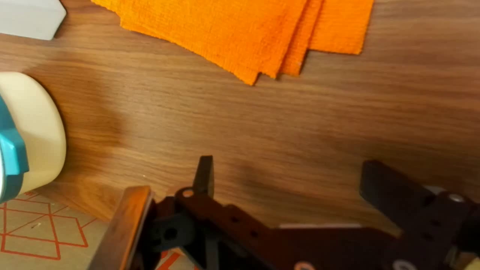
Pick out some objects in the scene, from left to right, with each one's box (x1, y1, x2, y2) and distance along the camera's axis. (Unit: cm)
1. white plastic object: [0, 72, 66, 193], 23.9 cm
2. orange cloth: [93, 0, 306, 85], 16.7 cm
3. orange cloth: [280, 0, 324, 76], 16.2 cm
4. orange cloth: [309, 0, 374, 54], 14.6 cm

